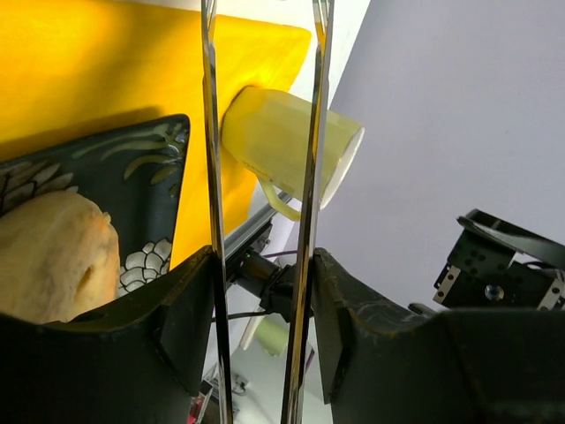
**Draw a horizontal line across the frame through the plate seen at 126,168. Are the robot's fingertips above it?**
no

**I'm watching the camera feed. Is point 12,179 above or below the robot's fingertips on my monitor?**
above

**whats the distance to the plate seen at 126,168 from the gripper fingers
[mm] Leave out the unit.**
115

